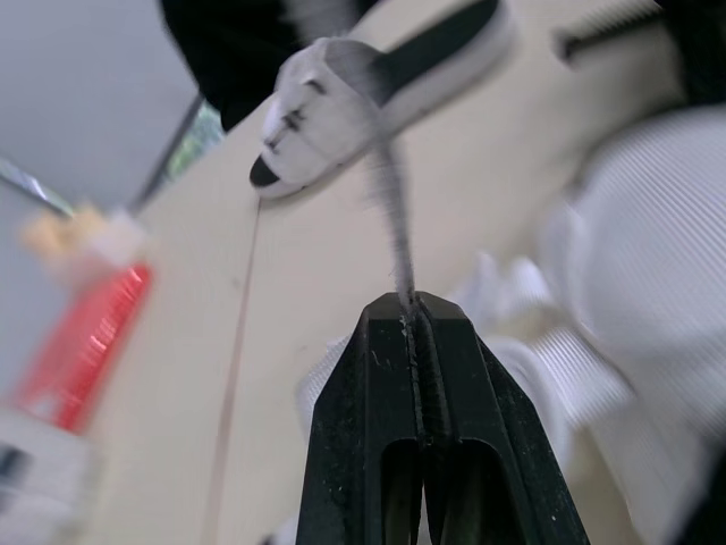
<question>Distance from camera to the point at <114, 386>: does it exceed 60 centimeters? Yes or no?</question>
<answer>no</answer>
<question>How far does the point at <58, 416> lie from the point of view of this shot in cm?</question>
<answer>39.3 centimeters</answer>
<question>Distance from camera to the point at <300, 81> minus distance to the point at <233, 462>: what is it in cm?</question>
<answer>8.6 centimeters</answer>
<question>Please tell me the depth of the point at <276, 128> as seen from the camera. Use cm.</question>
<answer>36.6 centimeters</answer>
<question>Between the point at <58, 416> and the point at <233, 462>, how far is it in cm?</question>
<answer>24.8 centimeters</answer>
